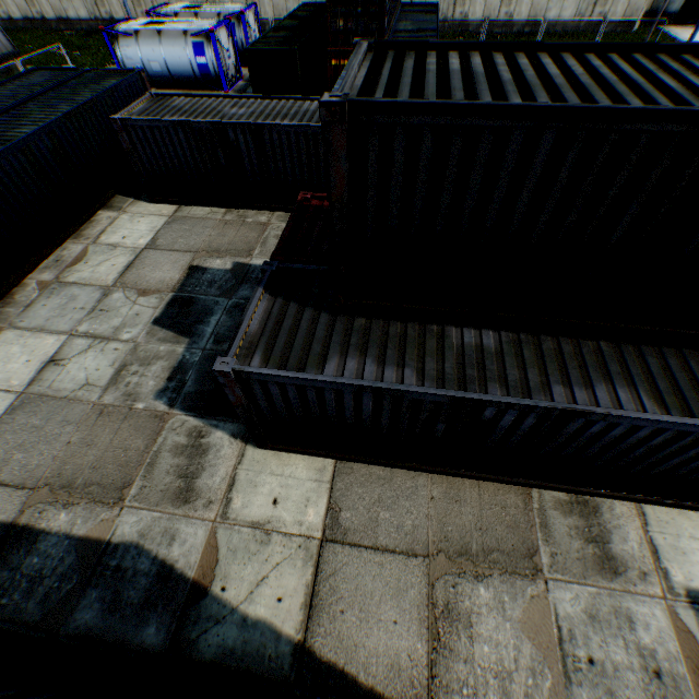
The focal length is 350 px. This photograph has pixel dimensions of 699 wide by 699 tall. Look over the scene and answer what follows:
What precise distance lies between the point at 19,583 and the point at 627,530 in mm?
10983

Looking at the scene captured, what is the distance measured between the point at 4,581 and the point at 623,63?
12438mm

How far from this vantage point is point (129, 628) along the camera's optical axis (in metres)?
5.73

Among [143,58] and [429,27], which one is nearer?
[429,27]

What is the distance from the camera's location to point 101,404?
8344mm

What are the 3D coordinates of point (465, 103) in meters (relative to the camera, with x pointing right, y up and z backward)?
(1.14, 2.41, -3.42)

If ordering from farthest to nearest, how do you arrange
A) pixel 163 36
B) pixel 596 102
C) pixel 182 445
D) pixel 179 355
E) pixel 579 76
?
pixel 163 36
pixel 179 355
pixel 182 445
pixel 579 76
pixel 596 102

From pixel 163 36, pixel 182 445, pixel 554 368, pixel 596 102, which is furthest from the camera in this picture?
pixel 163 36

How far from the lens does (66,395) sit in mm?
8516

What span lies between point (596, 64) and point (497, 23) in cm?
3624

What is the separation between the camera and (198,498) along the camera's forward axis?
6.97 meters

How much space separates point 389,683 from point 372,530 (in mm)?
2089

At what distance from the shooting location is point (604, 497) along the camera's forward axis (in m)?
6.80

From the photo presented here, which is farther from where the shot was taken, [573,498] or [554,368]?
[573,498]

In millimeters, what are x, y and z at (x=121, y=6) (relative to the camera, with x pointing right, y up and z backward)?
(-21298, 32126, -32688)

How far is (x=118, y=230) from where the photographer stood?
12.9 m

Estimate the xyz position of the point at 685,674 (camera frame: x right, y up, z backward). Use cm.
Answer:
(505, -488, -525)

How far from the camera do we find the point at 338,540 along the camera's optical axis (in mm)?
6465

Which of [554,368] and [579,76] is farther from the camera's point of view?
[554,368]

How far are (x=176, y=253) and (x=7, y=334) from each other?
5.12 meters

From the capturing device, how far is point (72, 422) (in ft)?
26.5

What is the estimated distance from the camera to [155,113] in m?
12.1

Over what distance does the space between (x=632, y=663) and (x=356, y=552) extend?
4465 mm
